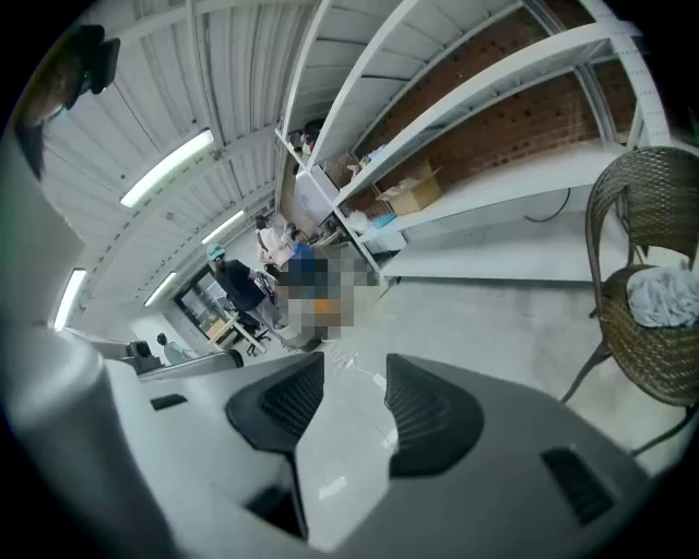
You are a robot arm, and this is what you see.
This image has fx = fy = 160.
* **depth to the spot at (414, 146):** 992 mm
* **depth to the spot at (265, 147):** 2439 mm
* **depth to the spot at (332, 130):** 922 mm
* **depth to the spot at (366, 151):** 1513 mm
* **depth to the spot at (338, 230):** 2748 mm
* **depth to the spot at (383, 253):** 2600 mm
